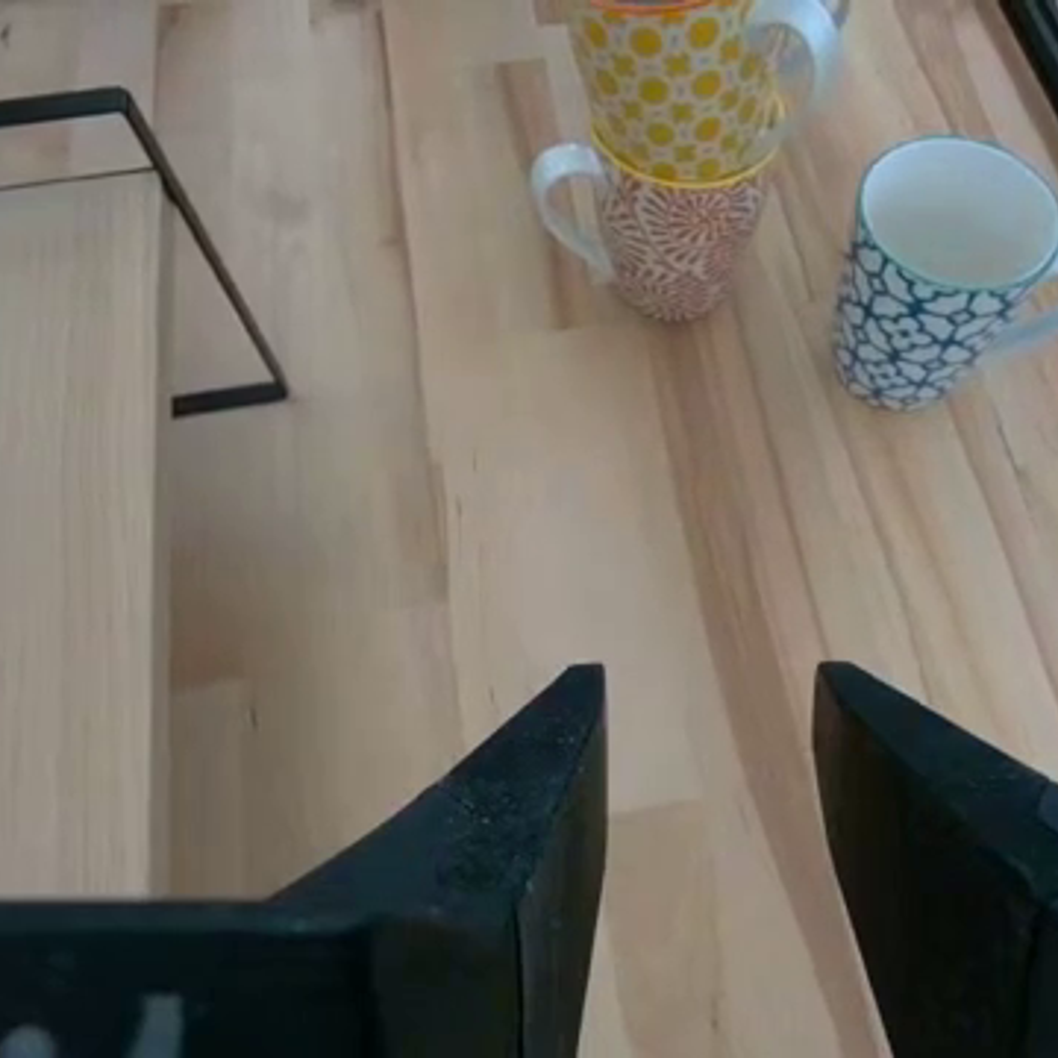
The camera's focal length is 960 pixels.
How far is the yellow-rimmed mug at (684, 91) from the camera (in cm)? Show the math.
Physical size ≈ 9.1 cm
Edges: (589, 91), (824, 91)
Size in the image = 824 - 589 = 235 px
Depth = focal length * physical size / size in the image = 960 * 9.1 / 235 = 37.2 cm
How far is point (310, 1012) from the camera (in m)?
0.036
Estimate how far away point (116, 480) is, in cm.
28.8
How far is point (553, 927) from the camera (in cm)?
7.1
